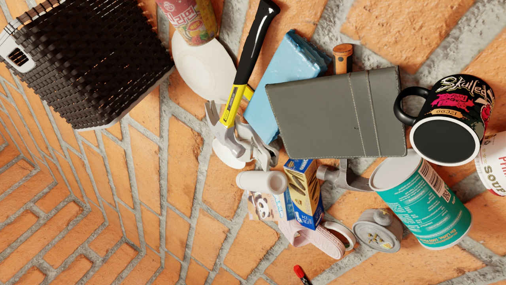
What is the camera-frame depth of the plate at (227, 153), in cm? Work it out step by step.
Opposite edges: (212, 141), (243, 167)
Actual size across the line of sight: about 10.5 cm
Size in pixels = sqrt((243 - 212)^2 + (167 - 141)^2) = 40 px
Focal length: about 360 px
Depth = focal length * actual size / size in pixels = 360 * 10.5 / 40 = 94.5 cm
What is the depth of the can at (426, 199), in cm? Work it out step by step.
Opposite edges: (384, 159), (458, 242)
Actual size across the line of sight: about 18.9 cm
Size in pixels = sqrt((458 - 384)^2 + (242 - 159)^2) = 111 px
Depth = focal length * actual size / size in pixels = 360 * 18.9 / 111 = 61.3 cm
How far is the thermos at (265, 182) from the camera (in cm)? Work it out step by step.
Opposite edges: (235, 182), (288, 182)
Actual size across the line of sight: about 12.7 cm
Size in pixels = 288 - 235 = 53 px
Depth = focal length * actual size / size in pixels = 360 * 12.7 / 53 = 86.3 cm
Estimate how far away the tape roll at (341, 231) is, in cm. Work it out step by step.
Opposite edges: (326, 221), (352, 249)
Actual size across the line of sight: about 9.7 cm
Size in pixels = sqrt((352 - 326)^2 + (249 - 221)^2) = 38 px
Depth = focal length * actual size / size in pixels = 360 * 9.7 / 38 = 91.9 cm
